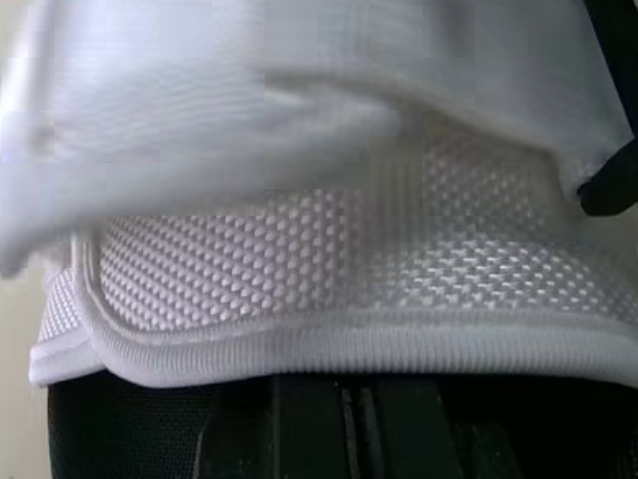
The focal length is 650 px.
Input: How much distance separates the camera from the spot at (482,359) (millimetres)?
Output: 74mm
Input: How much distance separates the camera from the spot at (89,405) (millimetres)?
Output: 101mm
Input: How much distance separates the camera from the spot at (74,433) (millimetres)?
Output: 101mm
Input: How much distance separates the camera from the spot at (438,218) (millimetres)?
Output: 81mm
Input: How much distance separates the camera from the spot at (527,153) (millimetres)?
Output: 86mm
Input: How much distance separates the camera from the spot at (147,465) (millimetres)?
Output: 94mm
